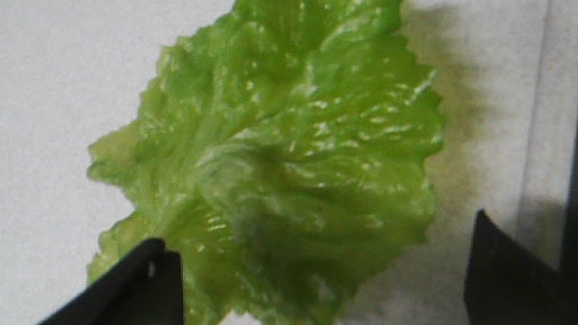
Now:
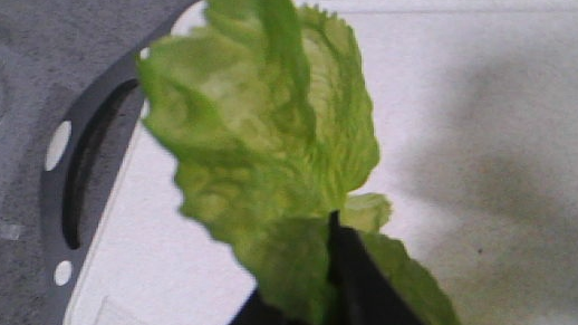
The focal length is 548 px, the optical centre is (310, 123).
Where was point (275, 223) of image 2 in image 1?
moved
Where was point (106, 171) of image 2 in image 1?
out of view
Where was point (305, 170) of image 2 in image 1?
moved
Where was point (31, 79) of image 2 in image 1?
out of view
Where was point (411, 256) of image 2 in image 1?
hidden
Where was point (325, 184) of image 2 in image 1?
moved
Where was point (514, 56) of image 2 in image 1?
out of view
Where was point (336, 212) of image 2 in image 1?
on the gripper
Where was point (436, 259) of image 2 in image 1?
hidden
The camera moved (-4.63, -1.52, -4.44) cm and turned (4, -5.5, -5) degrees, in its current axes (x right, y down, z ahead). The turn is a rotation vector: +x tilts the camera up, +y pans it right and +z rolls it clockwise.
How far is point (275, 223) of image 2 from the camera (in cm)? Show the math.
Match in image 1: it moved, so can't triangulate
Depth by eye ≈ 9.3 cm
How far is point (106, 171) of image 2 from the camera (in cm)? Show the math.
Match in image 1: out of view, so can't triangulate
Depth by eye ≈ 36.7 cm
